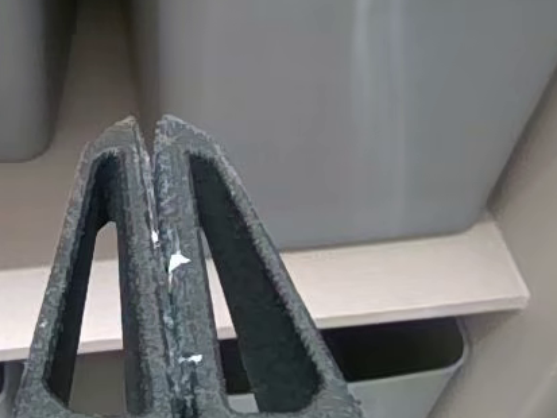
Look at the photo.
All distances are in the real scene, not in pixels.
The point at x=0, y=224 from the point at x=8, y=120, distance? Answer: approximately 7.9 cm
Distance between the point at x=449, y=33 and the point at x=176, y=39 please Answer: approximately 14.6 cm
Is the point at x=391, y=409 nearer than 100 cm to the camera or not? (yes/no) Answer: yes
